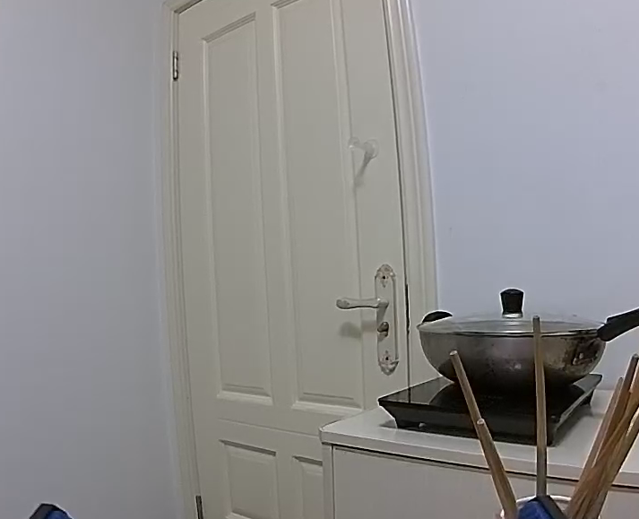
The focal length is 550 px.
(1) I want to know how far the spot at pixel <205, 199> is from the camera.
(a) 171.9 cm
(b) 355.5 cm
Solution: (a) 171.9 cm
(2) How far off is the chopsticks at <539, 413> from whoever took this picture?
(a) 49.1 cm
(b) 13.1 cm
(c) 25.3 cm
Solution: (a) 49.1 cm
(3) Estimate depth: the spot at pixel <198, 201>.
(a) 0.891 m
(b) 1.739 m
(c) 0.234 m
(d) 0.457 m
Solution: (b) 1.739 m
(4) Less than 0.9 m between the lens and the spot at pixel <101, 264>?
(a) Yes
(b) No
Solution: (b) No
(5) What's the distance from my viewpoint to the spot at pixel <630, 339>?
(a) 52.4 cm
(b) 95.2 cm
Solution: (b) 95.2 cm
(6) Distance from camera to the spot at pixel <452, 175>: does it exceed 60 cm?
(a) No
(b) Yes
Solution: (b) Yes
